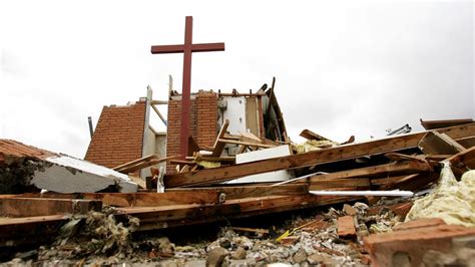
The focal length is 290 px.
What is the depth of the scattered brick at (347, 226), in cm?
239.5
